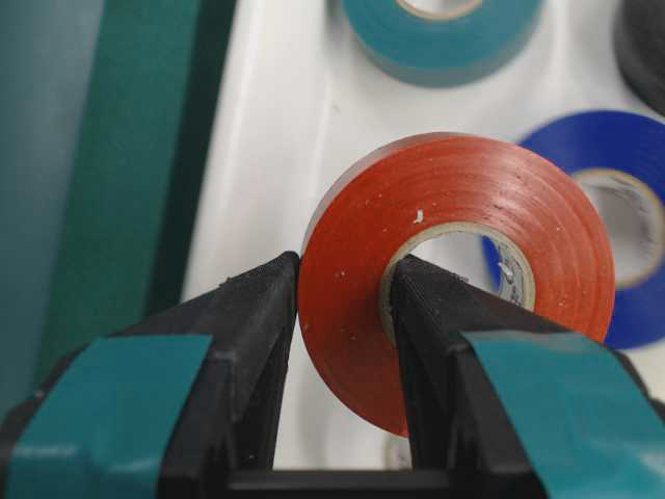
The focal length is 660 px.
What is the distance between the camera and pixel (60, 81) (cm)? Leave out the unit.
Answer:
26.8
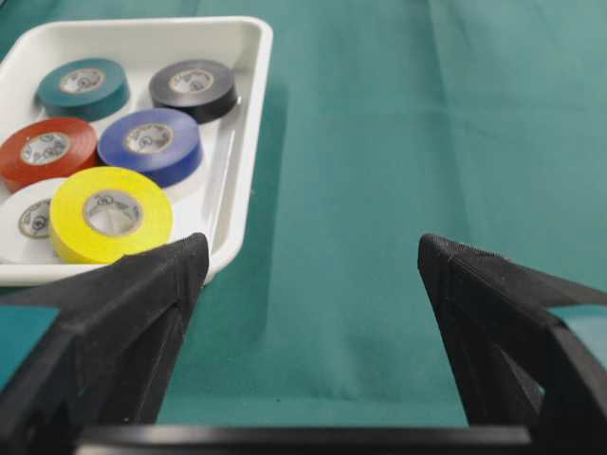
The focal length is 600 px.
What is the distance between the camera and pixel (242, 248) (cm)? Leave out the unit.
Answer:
39.8
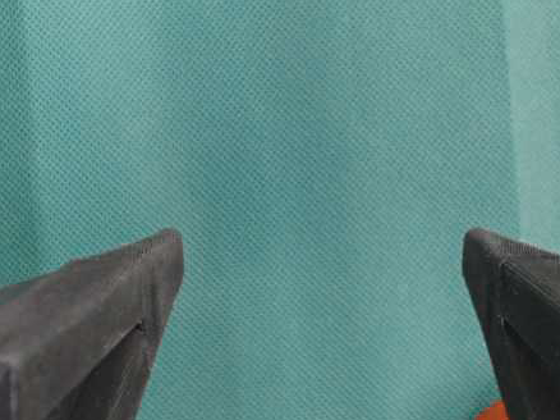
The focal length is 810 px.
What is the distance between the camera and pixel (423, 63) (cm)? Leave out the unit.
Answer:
22.0
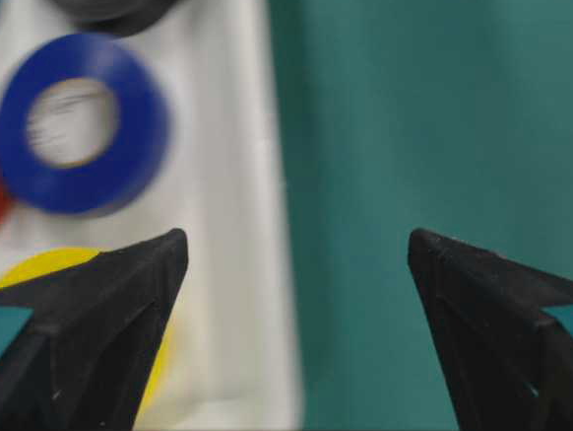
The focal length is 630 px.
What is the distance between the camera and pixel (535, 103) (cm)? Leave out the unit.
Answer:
24.1
